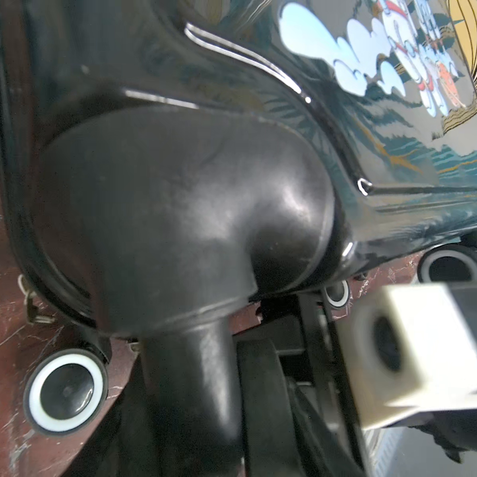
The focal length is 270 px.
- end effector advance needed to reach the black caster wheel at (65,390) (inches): 2.3
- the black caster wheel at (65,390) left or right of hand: left
